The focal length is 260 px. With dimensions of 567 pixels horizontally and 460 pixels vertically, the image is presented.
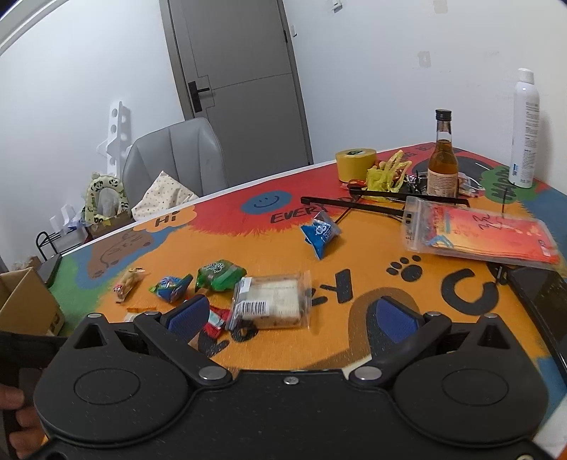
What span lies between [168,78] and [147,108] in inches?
10.59

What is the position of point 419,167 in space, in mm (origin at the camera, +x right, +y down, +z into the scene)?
(274, -142, 511)

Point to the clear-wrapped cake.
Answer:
(271, 304)

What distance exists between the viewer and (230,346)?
0.750 ft

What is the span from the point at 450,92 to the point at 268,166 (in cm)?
160.1

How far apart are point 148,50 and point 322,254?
1980 mm

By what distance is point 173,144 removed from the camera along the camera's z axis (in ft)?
3.334

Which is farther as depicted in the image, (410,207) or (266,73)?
(266,73)

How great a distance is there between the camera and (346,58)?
3.426ft

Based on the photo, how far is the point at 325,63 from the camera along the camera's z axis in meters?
1.250

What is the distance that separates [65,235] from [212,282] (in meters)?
2.357

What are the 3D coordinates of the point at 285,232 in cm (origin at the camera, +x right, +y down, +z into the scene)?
(-0.9, -0.1, 38.1)

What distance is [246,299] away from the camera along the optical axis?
238mm

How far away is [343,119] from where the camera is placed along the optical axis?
1.323m

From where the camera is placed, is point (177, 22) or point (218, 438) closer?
point (218, 438)

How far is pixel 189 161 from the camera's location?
1.030 metres

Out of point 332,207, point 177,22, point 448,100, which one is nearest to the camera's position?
point 332,207

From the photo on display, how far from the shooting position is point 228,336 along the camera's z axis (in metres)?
0.239
